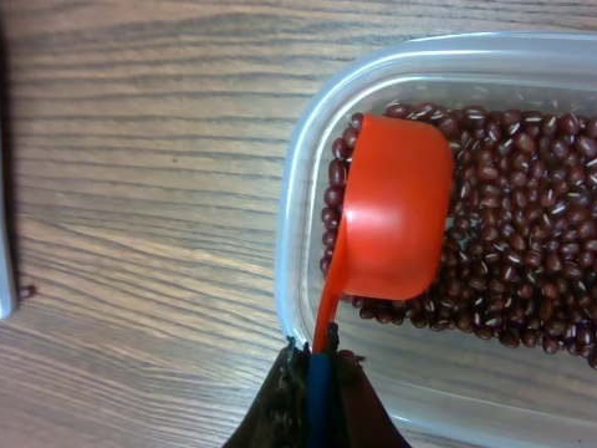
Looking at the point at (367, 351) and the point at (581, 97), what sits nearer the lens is the point at (581, 97).
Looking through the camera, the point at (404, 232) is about 12.8cm away.
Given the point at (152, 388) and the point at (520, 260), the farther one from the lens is the point at (152, 388).
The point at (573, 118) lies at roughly 13.3cm from the camera.
